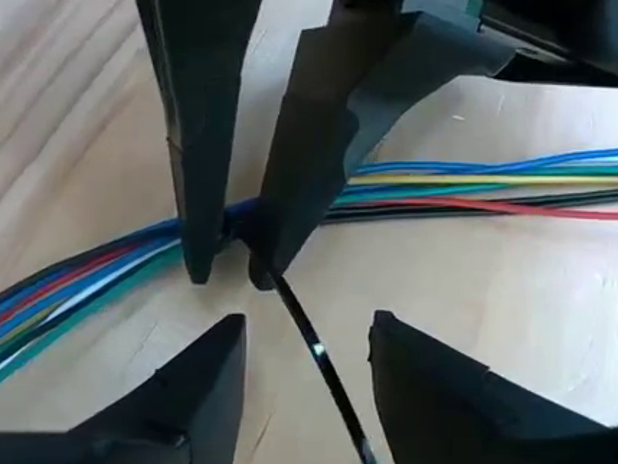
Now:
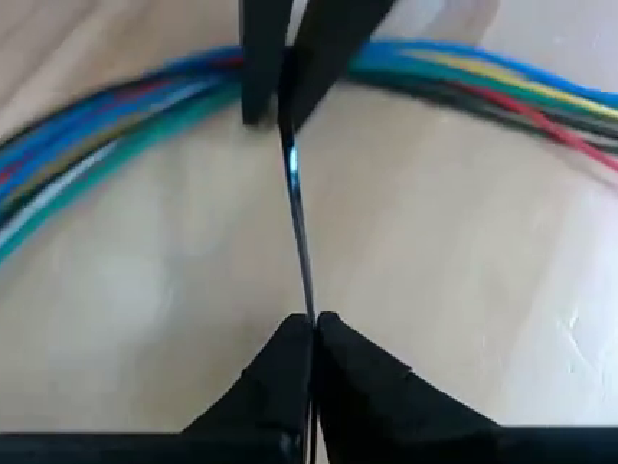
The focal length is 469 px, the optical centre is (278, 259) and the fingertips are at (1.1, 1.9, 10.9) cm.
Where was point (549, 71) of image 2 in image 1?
[455, 162]
